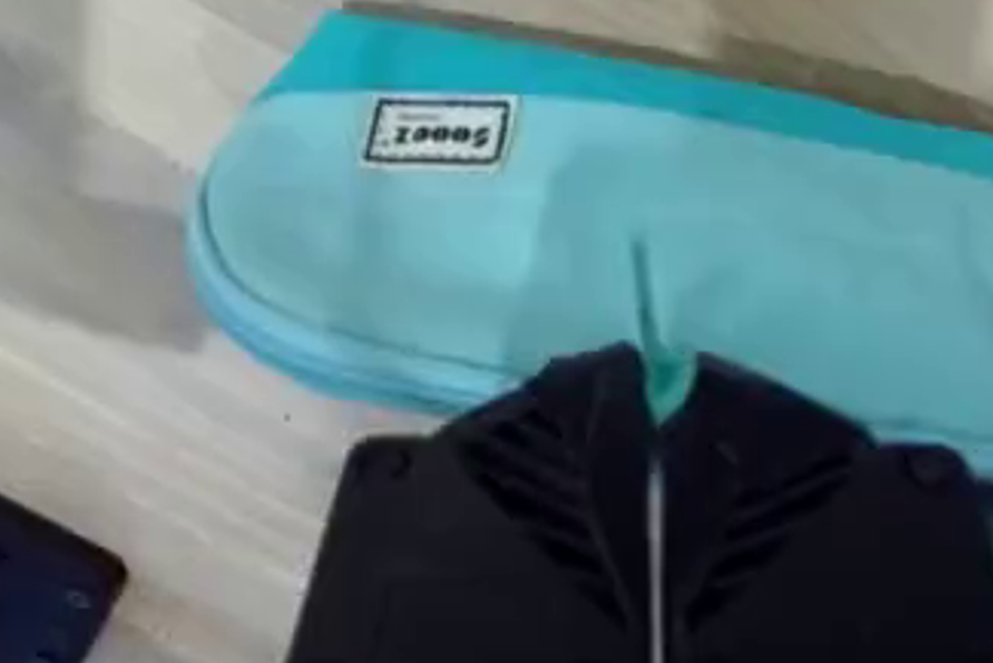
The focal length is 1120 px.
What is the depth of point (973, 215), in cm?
23.7
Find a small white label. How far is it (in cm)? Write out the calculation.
Position in the image: (435, 132)
Opposite edges: (368, 131), (505, 131)
Apparent size = 505 - 368 = 137 px
True size ≈ 3.2 cm
Distance = focal length × true size / apparent size = 1120 × 3.2 / 137 = 26.2 cm
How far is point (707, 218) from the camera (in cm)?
23.0
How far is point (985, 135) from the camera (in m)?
0.272
